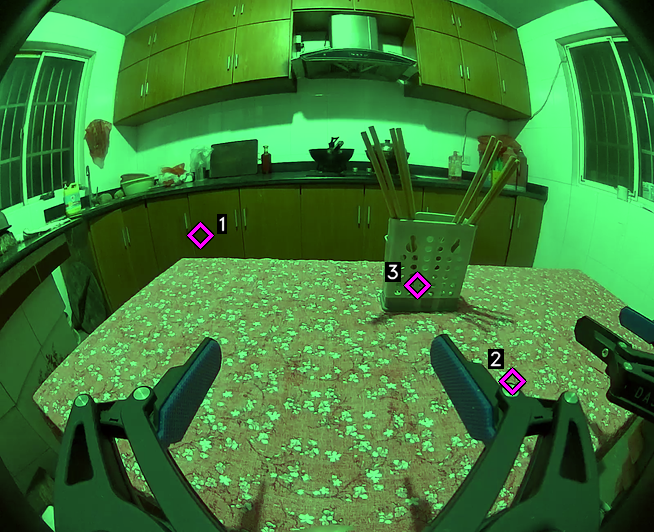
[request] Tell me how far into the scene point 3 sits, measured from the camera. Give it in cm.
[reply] 35.8
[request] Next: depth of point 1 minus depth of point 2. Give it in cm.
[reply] 131.2
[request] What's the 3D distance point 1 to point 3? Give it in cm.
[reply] 154.1
